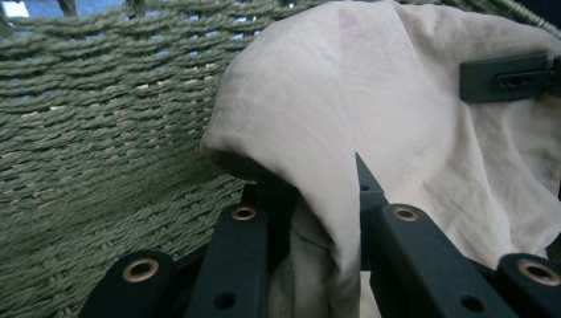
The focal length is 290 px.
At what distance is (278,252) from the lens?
81mm

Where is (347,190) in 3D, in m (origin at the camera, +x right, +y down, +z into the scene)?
(0.018, 0.008, 0.076)

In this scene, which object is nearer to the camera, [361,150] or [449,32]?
[361,150]

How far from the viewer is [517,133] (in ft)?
0.574

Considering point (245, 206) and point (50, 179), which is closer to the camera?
point (245, 206)

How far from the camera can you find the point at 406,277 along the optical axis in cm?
5.8

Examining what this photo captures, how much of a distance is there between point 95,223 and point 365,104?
167mm

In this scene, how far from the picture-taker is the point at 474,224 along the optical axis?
163mm

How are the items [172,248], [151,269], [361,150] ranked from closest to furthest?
[151,269], [361,150], [172,248]

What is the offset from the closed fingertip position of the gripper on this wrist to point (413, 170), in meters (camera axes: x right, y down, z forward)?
(0.068, 0.000, 0.055)

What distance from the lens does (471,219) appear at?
163mm

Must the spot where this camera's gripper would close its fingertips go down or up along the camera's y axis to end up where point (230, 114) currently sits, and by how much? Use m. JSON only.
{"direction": "up", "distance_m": 0.019}

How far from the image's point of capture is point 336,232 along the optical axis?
72 mm

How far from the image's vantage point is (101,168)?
0.173m

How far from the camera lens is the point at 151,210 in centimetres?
17.7

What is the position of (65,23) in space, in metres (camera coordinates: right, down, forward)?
(-0.083, -0.052, 0.110)

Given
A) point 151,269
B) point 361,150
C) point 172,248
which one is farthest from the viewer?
point 172,248

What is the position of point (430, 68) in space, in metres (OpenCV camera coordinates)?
(0.094, -0.056, 0.177)

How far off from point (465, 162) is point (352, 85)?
3.38 inches

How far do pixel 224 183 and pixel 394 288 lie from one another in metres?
0.150

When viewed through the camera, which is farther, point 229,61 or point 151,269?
point 229,61

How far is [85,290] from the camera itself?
146mm

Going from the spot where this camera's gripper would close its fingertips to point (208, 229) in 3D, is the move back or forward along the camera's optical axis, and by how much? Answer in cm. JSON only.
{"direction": "forward", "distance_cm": 6.7}

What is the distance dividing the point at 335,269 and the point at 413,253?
0.020m

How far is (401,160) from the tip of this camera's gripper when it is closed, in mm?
78

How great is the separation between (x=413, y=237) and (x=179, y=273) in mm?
54

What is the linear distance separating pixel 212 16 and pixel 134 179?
0.112 m
